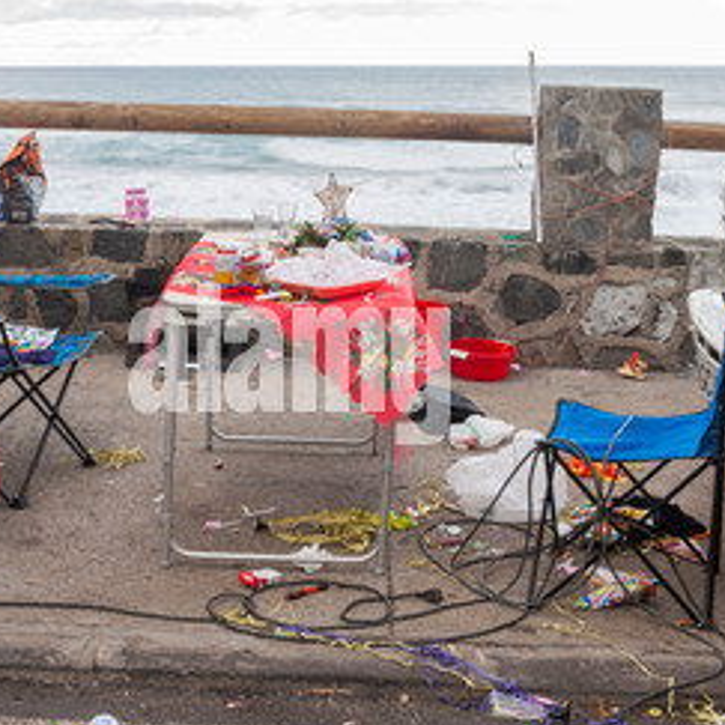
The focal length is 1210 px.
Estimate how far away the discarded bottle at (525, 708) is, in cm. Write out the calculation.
Endpoints: (486, 700), (565, 709)
Actual size ≈ 21.6 cm
Size in the image = √((565 − 486)² + (709 − 700)²) = 80 px
Distance = focal length × actual size ÷ size in the image = 1210 × 21.6 ÷ 80 = 326.7 cm
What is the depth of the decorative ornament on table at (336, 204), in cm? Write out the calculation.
Endpoints: (333, 173), (333, 228)
Actual size ≈ 23.0 cm
Size in the image = 228 − 173 = 55 px
Distance = focal length × actual size ÷ size in the image = 1210 × 23.0 ÷ 55 = 506.0 cm
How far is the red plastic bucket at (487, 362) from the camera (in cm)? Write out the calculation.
Endpoints: (449, 353), (517, 353)
Actual size ≈ 34.9 cm
Size in the image = 517 − 449 = 68 px
Distance = focal length × actual size ÷ size in the image = 1210 × 34.9 ÷ 68 = 621.0 cm
